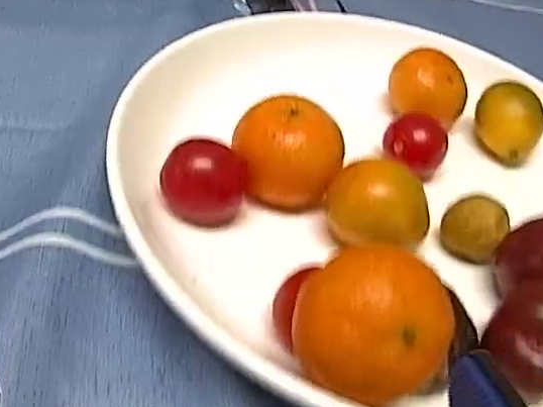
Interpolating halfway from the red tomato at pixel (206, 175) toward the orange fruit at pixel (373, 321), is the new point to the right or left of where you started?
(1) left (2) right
(2)
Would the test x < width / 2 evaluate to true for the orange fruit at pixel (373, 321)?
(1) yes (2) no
(2)
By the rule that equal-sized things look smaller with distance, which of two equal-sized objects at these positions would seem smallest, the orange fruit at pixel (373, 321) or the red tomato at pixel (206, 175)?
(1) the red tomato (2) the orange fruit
(1)
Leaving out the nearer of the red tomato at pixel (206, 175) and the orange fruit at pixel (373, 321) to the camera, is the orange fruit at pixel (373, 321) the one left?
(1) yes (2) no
(2)
